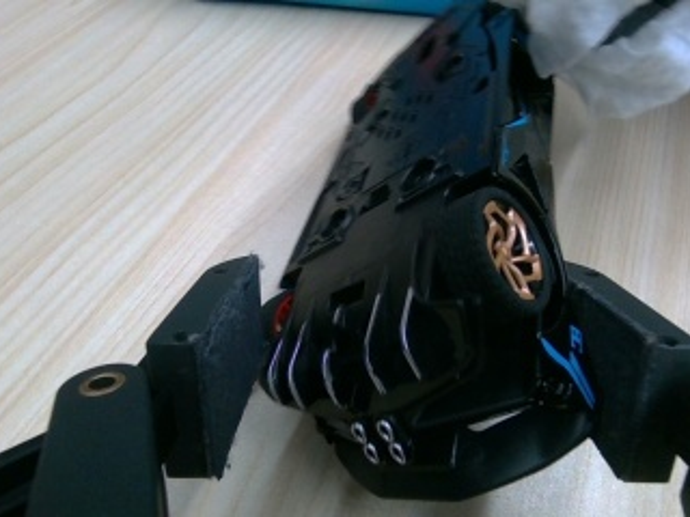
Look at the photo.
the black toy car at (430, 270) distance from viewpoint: 7cm
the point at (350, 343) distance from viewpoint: 8cm
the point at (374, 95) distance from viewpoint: 16cm
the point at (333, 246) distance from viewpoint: 10cm
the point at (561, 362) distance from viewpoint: 7cm
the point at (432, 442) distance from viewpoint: 8cm
